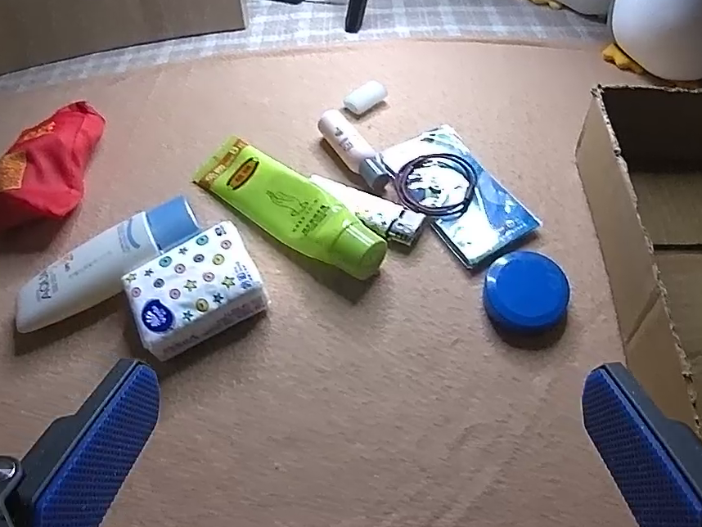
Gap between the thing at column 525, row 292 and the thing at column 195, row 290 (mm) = 122
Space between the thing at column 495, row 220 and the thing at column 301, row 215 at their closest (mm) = 42
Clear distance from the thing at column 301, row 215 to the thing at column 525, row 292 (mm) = 59
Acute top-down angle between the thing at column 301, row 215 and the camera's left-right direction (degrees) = 40
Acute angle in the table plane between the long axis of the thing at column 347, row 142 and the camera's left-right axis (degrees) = 58
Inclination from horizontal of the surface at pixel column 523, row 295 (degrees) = 1
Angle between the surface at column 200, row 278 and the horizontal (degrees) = 2
